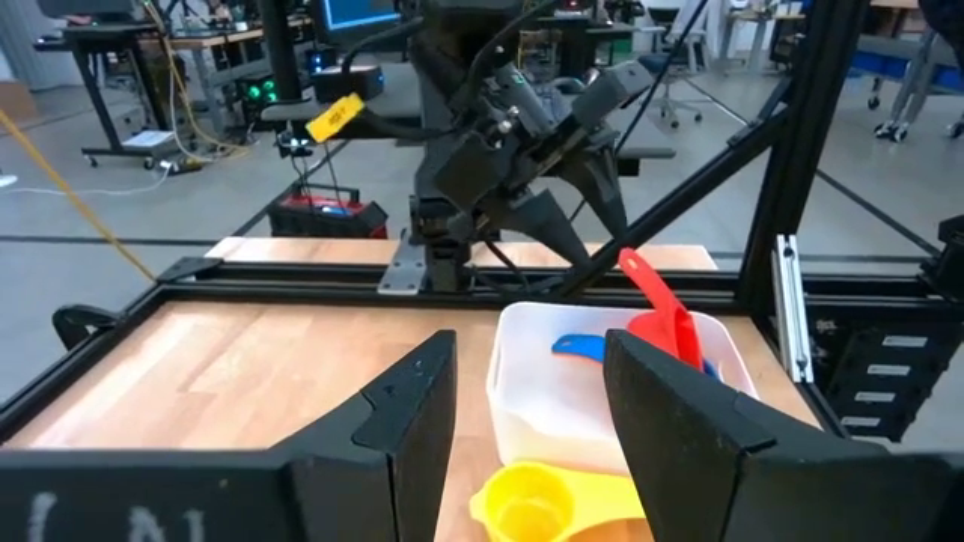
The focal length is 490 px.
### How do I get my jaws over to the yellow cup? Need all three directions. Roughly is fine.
27 mm to the right, 209 mm down and 169 mm forward

